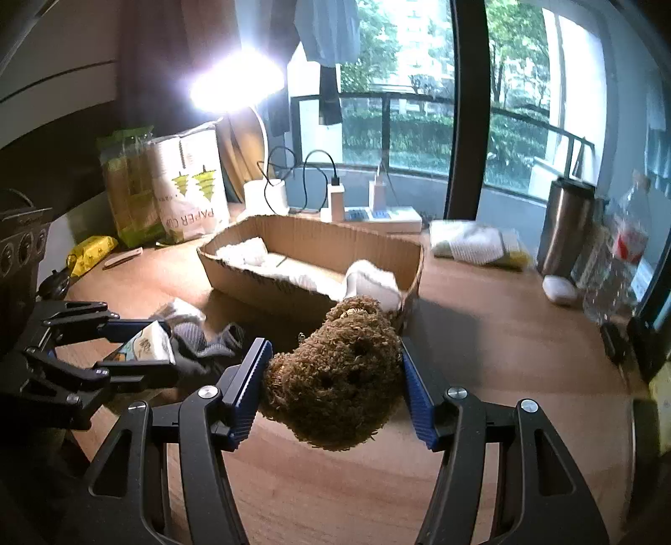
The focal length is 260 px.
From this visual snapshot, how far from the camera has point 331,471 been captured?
0.495 feet

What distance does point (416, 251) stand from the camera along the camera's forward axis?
292 mm

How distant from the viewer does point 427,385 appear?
0.266ft

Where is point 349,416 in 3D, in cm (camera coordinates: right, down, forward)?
(0.7, 5.3, 8.7)

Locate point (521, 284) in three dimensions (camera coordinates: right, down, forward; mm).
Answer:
(288, 16, 315)

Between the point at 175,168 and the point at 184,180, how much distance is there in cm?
3.0

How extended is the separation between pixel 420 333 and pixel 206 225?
1.421 feet

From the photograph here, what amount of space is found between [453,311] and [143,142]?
0.609m

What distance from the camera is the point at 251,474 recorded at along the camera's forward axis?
0.479 feet

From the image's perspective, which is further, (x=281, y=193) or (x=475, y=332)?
(x=281, y=193)

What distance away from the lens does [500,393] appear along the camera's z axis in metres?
0.187

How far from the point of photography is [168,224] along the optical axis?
437mm

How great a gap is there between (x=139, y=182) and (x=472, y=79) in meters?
0.700

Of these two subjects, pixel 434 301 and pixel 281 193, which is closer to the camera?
pixel 434 301

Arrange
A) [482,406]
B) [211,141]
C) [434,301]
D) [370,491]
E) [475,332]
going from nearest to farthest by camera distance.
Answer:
[482,406] < [370,491] < [475,332] < [434,301] < [211,141]

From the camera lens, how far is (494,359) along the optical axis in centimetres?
22.1

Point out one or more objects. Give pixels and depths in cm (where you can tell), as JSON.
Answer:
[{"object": "tissue pack", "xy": [147, 342], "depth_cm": 13.6}, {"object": "paper-cup bag", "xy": [185, 189], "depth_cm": 40.8}, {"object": "open cardboard box", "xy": [310, 260], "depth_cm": 37.6}, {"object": "water bottle", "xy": [617, 260]}, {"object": "brown plush bear", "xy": [336, 373], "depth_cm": 9.4}, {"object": "steel tumbler", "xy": [566, 227]}]

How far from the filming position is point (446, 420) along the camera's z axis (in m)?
0.067
